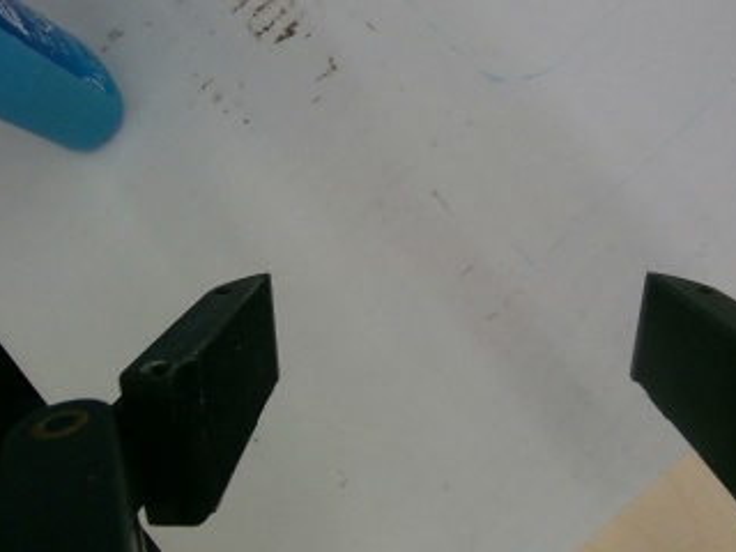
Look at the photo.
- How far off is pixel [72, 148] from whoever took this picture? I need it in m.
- 0.290 m
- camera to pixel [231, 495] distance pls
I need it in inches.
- 10.8 in
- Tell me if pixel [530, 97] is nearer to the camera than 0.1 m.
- no
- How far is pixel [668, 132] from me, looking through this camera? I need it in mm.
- 252 mm
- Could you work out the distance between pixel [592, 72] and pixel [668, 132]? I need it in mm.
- 51 mm
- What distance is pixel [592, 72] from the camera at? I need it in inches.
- 10.2 in
